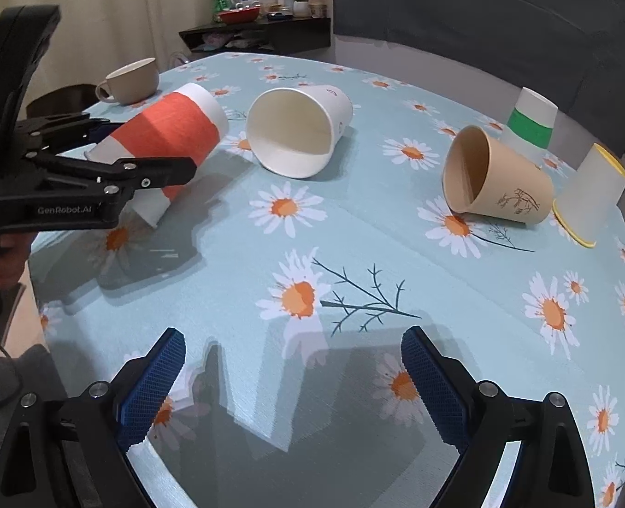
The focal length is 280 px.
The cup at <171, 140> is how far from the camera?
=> 15.0 cm
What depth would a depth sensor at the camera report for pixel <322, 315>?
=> 15.1 cm
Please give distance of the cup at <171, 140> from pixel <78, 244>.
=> 12.6 cm
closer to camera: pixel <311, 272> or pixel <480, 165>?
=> pixel <311, 272>
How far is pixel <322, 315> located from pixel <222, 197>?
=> 12.1 cm
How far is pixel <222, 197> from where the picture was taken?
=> 20.9 cm
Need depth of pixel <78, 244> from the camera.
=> 17.6 cm
